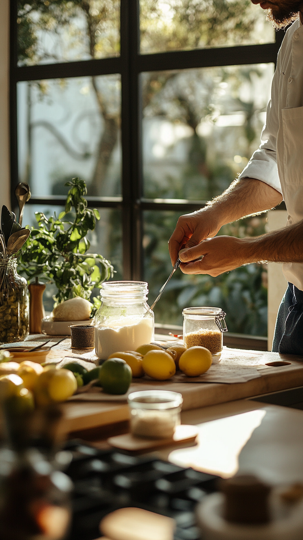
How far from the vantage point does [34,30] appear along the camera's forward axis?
3621mm

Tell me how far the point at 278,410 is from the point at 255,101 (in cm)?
213

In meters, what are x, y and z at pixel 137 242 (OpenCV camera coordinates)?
(-0.07, -0.15, 3.32)

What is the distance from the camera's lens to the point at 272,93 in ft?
6.08

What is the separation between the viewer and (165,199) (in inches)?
128

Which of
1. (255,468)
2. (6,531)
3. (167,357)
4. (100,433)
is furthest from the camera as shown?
(167,357)

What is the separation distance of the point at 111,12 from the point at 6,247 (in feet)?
6.77

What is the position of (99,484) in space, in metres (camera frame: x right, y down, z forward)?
(-0.06, 0.24, 0.67)

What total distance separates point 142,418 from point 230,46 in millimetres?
2430

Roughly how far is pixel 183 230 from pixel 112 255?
1699 millimetres

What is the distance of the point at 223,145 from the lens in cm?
305

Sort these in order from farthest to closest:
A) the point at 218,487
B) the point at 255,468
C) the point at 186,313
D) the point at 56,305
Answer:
the point at 56,305, the point at 186,313, the point at 255,468, the point at 218,487

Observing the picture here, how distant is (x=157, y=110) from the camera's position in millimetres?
3246

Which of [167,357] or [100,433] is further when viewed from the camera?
[167,357]

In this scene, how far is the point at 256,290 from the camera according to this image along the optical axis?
3.04 metres

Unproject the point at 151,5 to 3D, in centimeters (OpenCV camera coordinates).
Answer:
(0, -140, 320)

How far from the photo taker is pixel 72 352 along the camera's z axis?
5.37ft

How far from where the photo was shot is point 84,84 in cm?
344

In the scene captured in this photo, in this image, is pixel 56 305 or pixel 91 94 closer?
pixel 56 305

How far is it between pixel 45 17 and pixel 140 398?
3173 millimetres

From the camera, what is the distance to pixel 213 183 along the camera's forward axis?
3104mm

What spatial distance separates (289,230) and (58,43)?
2.56 metres
